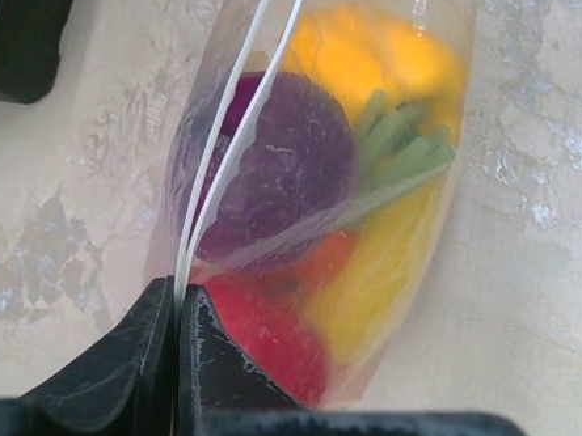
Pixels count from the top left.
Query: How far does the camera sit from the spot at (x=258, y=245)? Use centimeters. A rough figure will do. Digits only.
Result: 17
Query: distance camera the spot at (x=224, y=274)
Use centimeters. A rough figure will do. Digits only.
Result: 16
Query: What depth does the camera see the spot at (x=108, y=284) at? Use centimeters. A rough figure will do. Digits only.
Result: 40
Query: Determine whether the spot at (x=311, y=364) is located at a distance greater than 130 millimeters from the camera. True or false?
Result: true
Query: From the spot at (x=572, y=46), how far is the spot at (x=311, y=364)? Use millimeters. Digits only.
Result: 285
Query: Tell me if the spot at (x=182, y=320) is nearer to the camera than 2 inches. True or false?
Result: false
